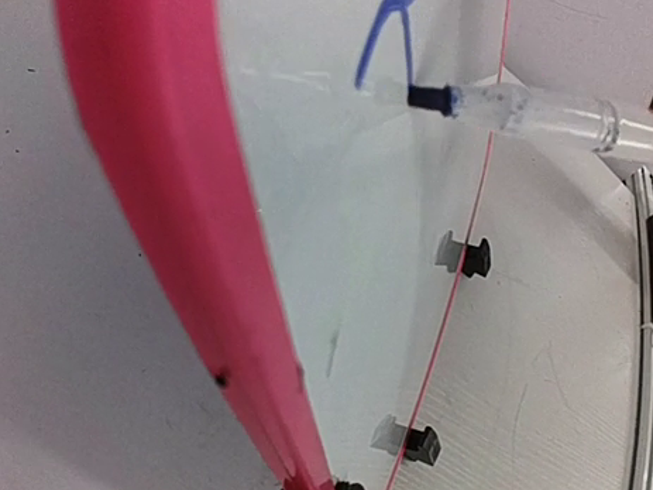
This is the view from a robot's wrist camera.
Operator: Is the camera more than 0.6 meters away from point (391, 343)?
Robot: No
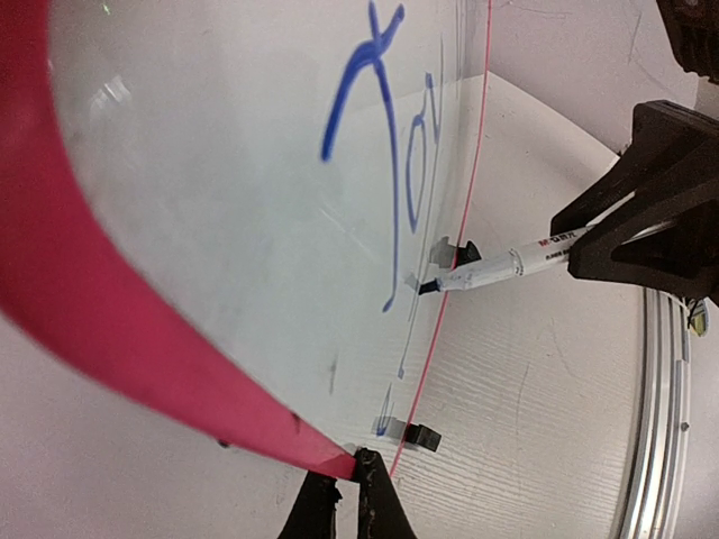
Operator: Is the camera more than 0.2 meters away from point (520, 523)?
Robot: Yes
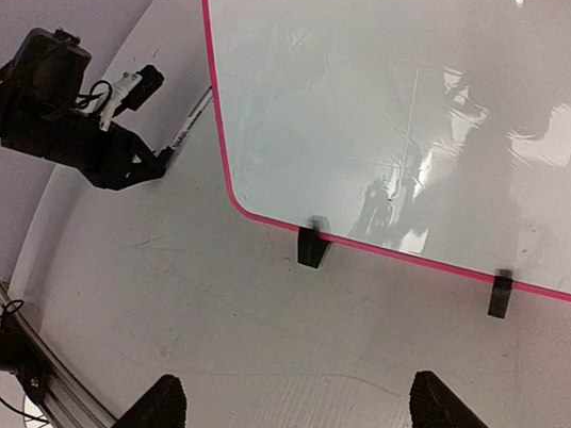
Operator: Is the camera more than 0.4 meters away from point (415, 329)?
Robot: No
